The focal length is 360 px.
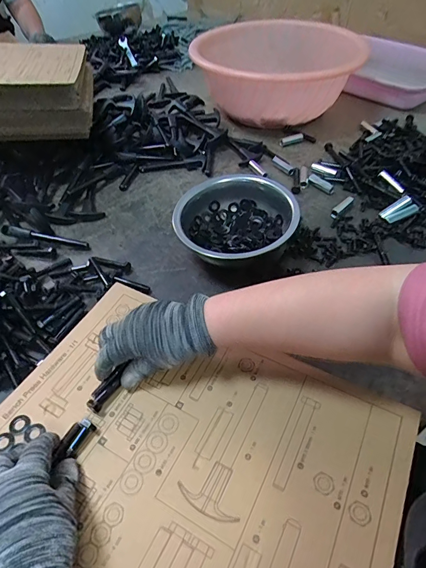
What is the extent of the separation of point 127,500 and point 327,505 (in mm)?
173

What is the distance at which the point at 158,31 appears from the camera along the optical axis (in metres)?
1.189

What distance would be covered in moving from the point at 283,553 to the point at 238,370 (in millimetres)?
165

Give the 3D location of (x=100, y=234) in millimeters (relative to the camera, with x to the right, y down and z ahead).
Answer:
(-189, -84, 606)

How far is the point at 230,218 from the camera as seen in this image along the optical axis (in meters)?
0.594

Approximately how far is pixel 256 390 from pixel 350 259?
271 mm

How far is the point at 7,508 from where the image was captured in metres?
0.252

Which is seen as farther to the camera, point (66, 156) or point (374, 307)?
point (66, 156)

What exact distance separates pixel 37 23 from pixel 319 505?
1680 mm

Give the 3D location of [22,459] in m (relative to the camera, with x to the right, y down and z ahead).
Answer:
(-0.151, 0.140, 0.286)

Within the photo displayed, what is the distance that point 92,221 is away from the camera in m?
0.626

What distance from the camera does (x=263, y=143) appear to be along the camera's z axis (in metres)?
0.761

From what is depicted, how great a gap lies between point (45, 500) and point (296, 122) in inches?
31.57

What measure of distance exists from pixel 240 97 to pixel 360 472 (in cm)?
69.8

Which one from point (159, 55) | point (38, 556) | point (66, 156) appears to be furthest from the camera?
point (159, 55)

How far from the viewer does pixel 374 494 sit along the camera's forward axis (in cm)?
31.0

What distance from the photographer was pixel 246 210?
59.1 cm

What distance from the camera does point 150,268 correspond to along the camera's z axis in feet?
1.763

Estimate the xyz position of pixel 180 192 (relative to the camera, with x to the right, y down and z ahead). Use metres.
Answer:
(-0.060, -0.171, 0.670)

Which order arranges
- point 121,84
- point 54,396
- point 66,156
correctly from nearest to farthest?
point 54,396
point 66,156
point 121,84

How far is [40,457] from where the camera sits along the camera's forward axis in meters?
0.290

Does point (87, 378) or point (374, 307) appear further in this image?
point (87, 378)

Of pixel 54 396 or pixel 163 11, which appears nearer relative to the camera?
pixel 54 396
